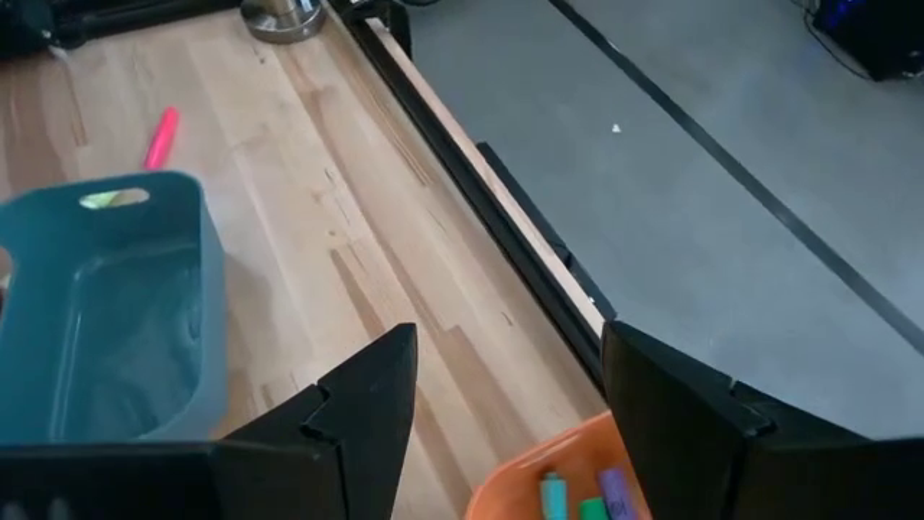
hmm, the purple marker seen at x=611, y=478... left of my hand or right?
Right.
How would you describe where the orange bin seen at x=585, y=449 is, relative to the fingers, on all three gripper axes? No need to be exact.
67 mm right; 177 mm down; 157 mm forward.
tcp to the teal marker seen at x=553, y=488 along the approach axis, how far
No need to be exact.
141 mm.
What's the sideways correction so the jaws line up with the teal marker seen at x=553, y=488? No need to be exact.
44 mm right.
From what the wrist cam shows, up or down to be dead-on the teal marker seen at x=553, y=488?
Down.
Robot, how far forward along the tool axis is the purple marker seen at x=611, y=478 from your fingertips? No need to be exact.
156 mm.
